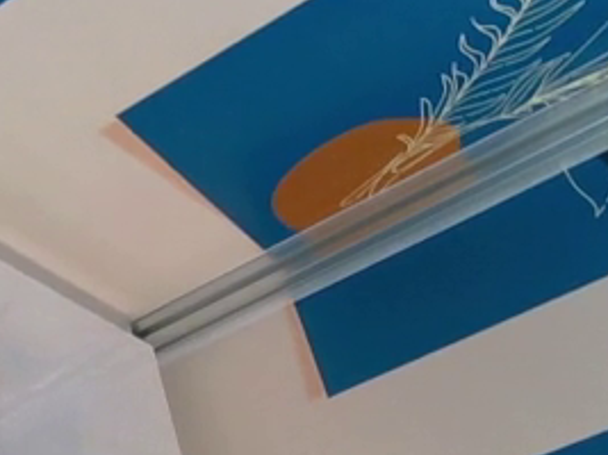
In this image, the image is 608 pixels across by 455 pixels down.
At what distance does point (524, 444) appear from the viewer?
709mm

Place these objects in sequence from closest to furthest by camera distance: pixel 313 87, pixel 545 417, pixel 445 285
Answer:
1. pixel 313 87
2. pixel 545 417
3. pixel 445 285

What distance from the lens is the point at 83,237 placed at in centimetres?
70.1

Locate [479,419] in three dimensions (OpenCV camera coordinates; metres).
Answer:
(0.138, 0.154, 0.730)

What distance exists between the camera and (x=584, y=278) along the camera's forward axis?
2.450ft

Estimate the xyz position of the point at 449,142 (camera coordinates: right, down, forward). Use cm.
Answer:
(11.7, -6.8, 77.3)

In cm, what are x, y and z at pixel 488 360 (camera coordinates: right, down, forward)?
(14.7, 10.9, 74.7)

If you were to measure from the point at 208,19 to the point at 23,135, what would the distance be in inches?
5.66

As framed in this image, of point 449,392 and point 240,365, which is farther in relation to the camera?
point 240,365

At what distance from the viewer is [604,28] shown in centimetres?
71.6

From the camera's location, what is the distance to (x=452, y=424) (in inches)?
28.94

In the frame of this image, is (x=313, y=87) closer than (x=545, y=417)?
Yes

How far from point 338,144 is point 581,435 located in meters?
0.288

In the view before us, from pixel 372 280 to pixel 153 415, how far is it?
228mm

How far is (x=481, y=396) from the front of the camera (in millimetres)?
737

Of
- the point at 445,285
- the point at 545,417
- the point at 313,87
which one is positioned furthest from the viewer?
the point at 445,285

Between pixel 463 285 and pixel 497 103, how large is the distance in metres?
0.151

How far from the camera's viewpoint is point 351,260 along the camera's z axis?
818 millimetres

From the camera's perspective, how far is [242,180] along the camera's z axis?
2.353 ft

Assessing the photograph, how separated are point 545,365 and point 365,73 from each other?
0.270m

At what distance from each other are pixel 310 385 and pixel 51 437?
0.919 ft

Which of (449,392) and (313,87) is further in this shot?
(449,392)

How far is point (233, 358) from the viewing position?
82.8 centimetres
